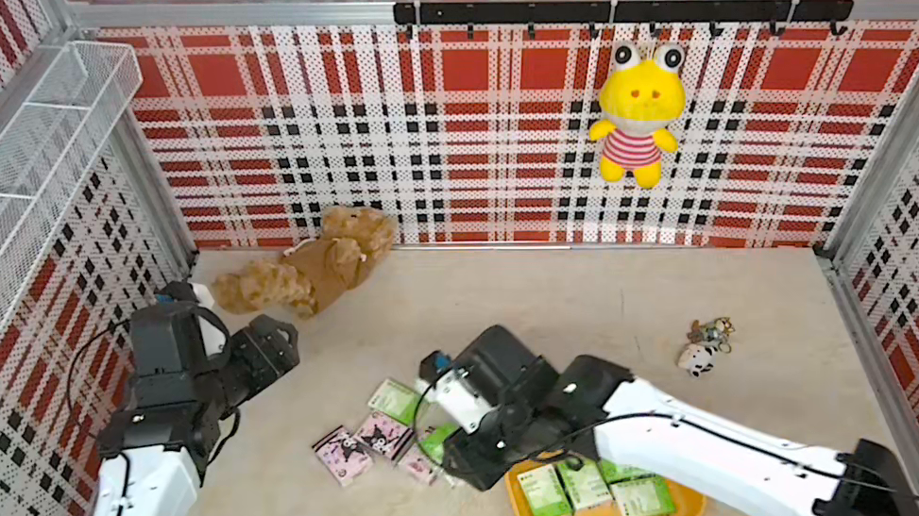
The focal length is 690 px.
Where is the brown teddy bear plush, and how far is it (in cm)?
(305, 276), 107.4 cm
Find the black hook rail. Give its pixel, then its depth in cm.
(715, 11), 90.5 cm
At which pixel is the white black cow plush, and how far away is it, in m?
(696, 359), 1.061 m
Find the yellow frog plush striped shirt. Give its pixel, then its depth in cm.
(644, 93), 92.5 cm
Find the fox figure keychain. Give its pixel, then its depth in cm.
(719, 331), 110.3 cm
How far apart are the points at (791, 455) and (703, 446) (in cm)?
6.1
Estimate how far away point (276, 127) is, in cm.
108.7
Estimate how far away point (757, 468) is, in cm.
50.0
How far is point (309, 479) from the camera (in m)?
0.958
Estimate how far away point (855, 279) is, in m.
1.246
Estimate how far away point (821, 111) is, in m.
1.066
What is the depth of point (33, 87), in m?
0.824
